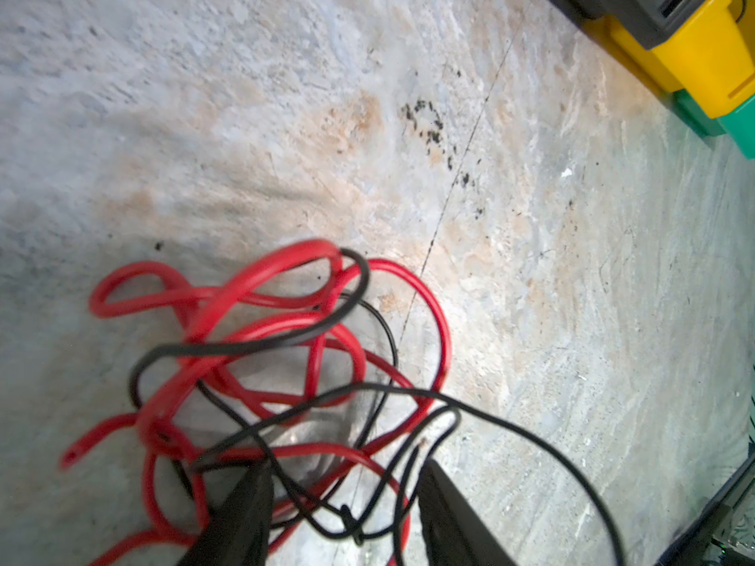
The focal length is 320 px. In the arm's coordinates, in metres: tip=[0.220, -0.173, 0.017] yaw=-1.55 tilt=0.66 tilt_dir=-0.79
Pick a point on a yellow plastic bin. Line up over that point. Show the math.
Yellow plastic bin: pixel (719, 57)
Going straight down, the gripper lands at: (329, 463)
Gap right in the picture ≈ 0.235 m
Gap up in the picture ≈ 0.174 m
Picture right, in the arm's axes = (cos(yaw), sin(yaw)) = (cos(-1.55), sin(-1.55)) = (0.021, -1.000)
Picture up, in the arm's axes = (-sin(yaw), cos(yaw)) = (1.000, 0.021)
Move = gap right × picture right + gap up × picture up = 0.235 × (0.021, -1.000) + 0.174 × (1.000, 0.021) = (0.179, -0.231) m
New position = tip + move = (0.220, -0.173) + (0.179, -0.231) = (0.399, -0.404) m
Distance to move = √(0.179² + (-0.231)²) = 0.292 m
Already lined up (within 0.02 m)? 0.292 ≥ 0.02, so no
